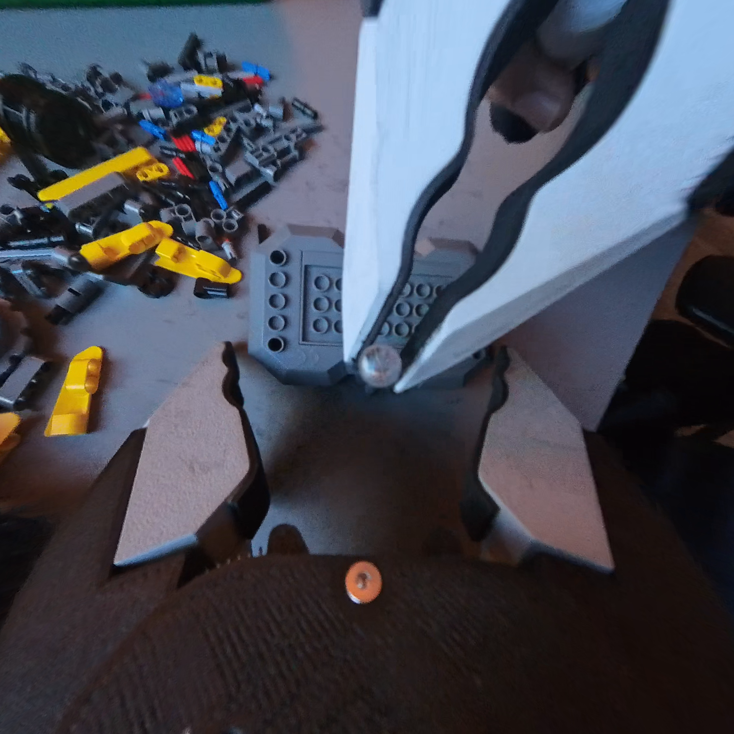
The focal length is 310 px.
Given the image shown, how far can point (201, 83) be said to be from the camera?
0.586 feet

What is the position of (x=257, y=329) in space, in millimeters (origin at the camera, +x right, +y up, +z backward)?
(-42, 14, -116)

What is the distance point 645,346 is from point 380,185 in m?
0.703

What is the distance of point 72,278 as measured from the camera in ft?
0.475

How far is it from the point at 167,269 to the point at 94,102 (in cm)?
10.7

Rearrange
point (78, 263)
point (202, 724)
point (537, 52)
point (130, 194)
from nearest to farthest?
point (202, 724)
point (537, 52)
point (78, 263)
point (130, 194)

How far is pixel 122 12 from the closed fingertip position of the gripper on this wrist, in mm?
256

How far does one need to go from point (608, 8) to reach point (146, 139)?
0.204 m

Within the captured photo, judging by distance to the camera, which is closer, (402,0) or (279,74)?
(402,0)

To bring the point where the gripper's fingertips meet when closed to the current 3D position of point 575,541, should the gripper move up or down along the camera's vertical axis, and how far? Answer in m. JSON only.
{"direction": "down", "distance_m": 0.048}

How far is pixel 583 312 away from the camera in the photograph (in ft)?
0.596

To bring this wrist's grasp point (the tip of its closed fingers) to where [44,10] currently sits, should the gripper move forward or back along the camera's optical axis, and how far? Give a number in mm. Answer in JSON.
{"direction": "forward", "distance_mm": 29}

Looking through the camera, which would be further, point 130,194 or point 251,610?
point 130,194

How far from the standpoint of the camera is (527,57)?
0.089 meters

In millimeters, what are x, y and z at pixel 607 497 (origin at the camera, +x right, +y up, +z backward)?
(52, -28, -67)

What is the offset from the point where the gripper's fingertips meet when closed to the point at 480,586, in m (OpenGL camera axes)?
(0.018, -0.050, 0.103)

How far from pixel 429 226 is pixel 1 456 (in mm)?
224

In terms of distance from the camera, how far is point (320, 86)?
0.198m

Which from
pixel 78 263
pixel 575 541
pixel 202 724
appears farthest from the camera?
pixel 78 263

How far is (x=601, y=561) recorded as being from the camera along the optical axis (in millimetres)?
56

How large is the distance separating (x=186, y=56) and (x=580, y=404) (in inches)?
11.80

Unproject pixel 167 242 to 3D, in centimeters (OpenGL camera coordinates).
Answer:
(-9.6, 6.0, -14.8)

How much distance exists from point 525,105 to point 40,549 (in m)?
0.231

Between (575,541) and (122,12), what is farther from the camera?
(122,12)

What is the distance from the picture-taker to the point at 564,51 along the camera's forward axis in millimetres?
85

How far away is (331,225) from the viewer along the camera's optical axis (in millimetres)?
173

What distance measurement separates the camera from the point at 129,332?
0.143m
